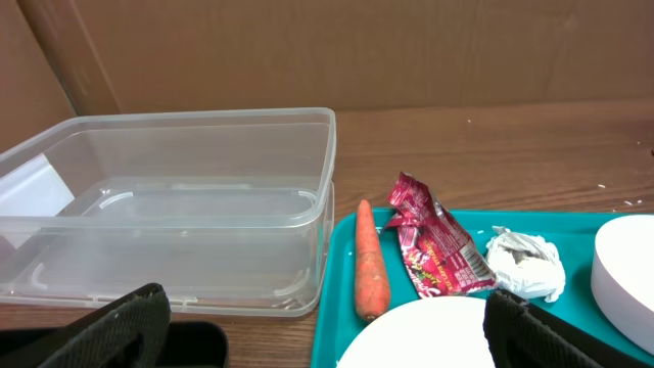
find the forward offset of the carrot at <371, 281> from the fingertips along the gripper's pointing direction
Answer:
12.9 cm ahead.
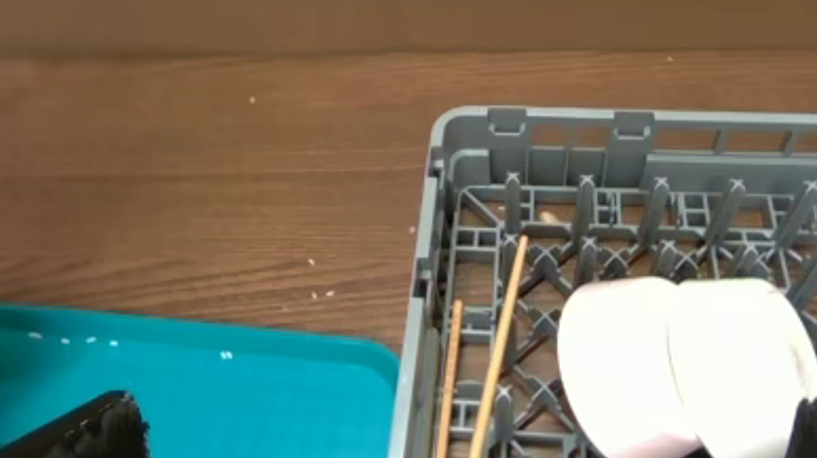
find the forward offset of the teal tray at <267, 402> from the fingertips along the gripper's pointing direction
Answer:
31.1 cm ahead.
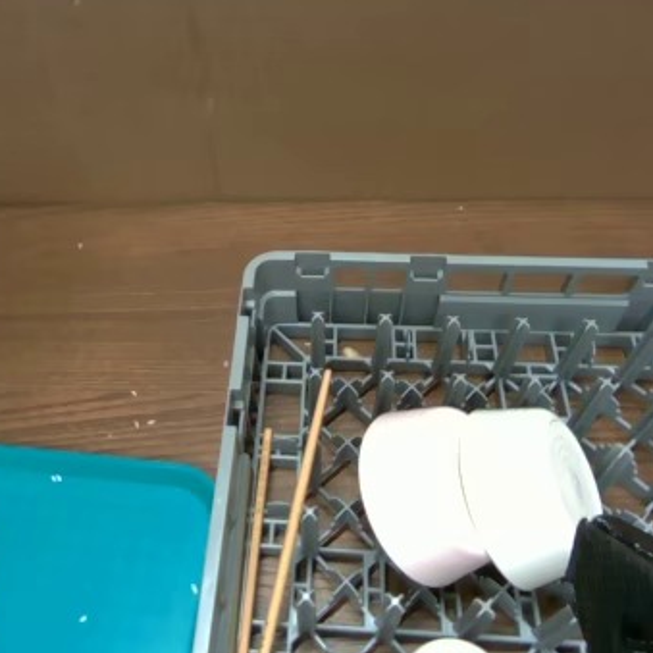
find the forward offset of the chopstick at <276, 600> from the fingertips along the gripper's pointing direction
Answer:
22.1 cm ahead.
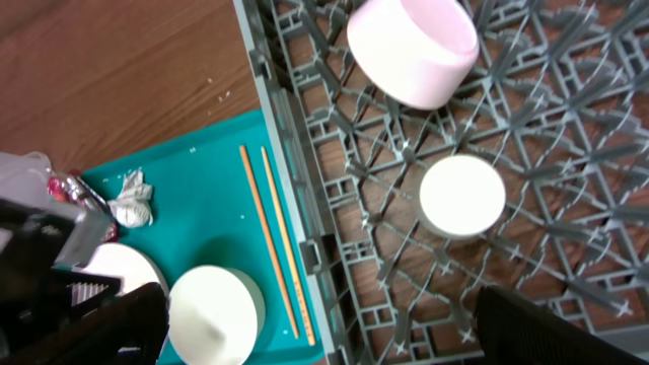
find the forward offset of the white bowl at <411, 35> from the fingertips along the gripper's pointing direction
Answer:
21.2 cm ahead.
